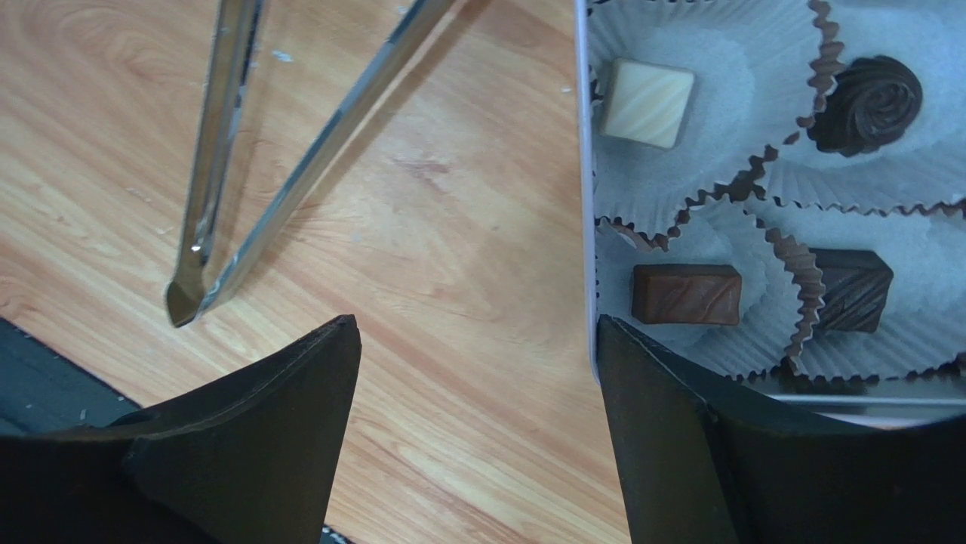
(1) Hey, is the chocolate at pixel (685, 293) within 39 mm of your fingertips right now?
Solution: No.
